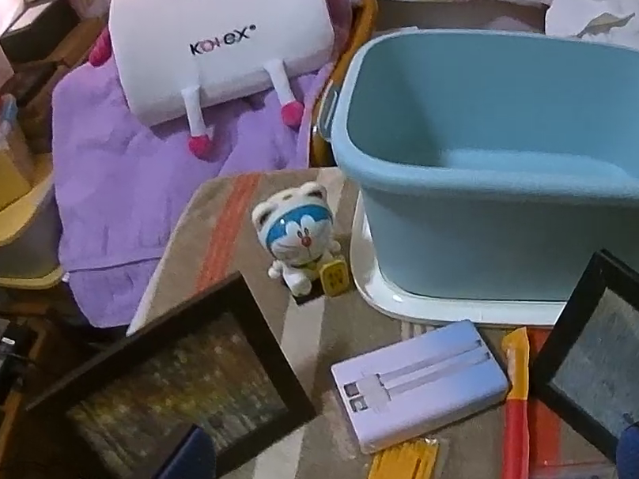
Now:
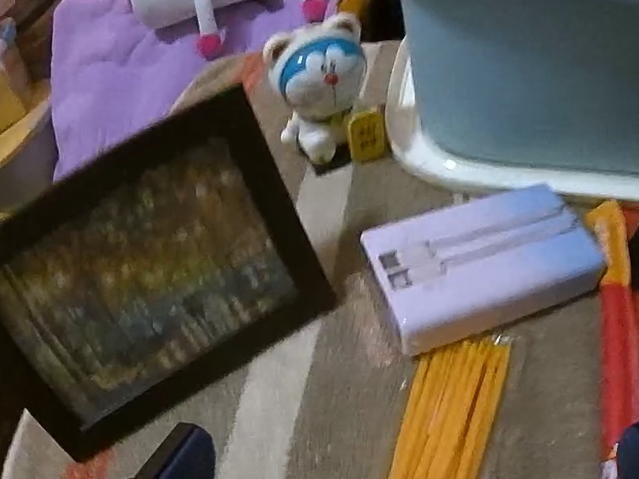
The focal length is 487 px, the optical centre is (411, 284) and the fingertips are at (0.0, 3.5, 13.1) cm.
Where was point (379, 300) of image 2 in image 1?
[345, 414]
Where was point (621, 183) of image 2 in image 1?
[535, 309]
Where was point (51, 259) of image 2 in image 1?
[115, 397]
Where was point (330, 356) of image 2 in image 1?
[313, 453]
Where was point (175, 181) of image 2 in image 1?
[201, 344]
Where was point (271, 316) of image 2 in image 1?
[270, 425]
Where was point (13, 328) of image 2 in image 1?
[88, 440]
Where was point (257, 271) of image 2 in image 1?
[259, 397]
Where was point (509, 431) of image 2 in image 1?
out of view
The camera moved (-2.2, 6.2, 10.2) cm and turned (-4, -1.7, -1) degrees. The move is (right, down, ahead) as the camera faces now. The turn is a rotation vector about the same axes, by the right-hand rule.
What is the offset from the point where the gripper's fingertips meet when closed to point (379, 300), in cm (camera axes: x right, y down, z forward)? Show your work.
In image 1: (345, 414)
Lens distortion: too large to triangulate
Depth ≈ 26.7 cm
Right of the camera = (x − centre x) × depth ÷ focal length = (379 − 411) × 26.7 ÷ 487 = -1.8 cm
Down from the camera = (y − centre y) × depth ÷ focal length = (300 − 284) × 26.7 ÷ 487 = 0.9 cm
From the fingertips = (right, down, depth) − fingertips = (-1.8, 0.9, 26.7) − (0.0, 3.5, 13.1) = (-1.8, -2.6, 13.6) cm
Between the fingers? no
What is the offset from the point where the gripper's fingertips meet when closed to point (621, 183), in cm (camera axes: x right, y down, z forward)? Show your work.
In image 1: (535, 309)
Lens distortion: too large to triangulate
Depth ≈ 28.9 cm
Right of the camera ≈ 13.6 cm
Down from the camera ≈ -6.5 cm
From the fingertips = (right, down, depth) − fingertips = (13.6, -6.5, 28.9) − (0.0, 3.5, 13.1) = (13.6, -10.0, 15.8) cm
Between the fingers? no
